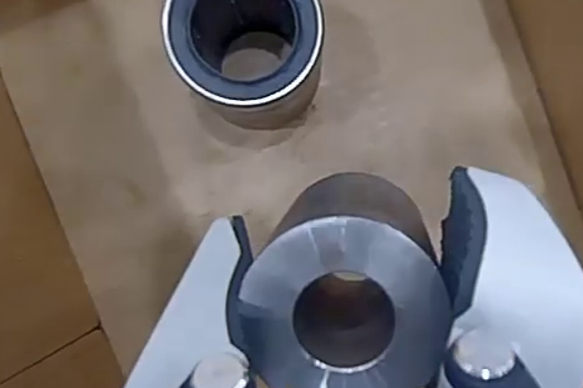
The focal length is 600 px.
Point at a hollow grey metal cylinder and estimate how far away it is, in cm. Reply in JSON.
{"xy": [243, 23], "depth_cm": 23.9}
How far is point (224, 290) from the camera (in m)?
0.099
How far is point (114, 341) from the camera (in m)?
0.258
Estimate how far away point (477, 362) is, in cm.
8.2
